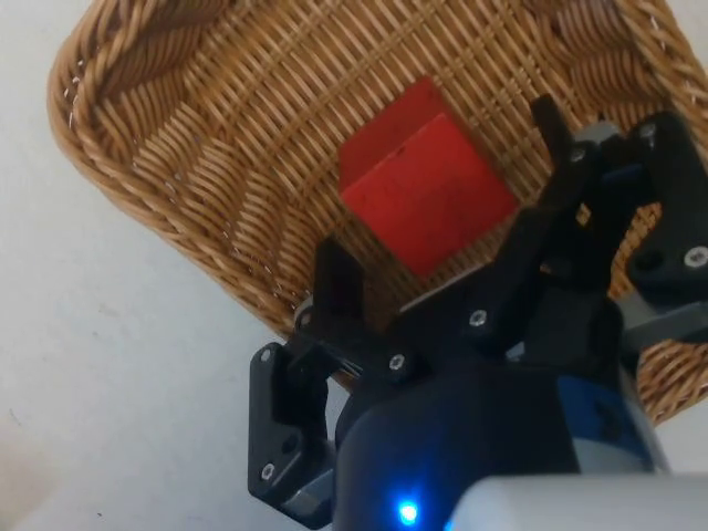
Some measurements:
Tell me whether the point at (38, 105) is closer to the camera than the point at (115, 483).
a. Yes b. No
a
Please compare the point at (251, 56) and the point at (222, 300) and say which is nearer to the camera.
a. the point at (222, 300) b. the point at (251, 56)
b
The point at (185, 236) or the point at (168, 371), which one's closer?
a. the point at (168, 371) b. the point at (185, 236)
b
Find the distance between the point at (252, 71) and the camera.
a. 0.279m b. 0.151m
a
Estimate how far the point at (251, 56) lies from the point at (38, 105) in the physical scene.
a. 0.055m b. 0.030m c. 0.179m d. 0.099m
d
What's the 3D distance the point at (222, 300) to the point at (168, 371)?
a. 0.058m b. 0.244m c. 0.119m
a
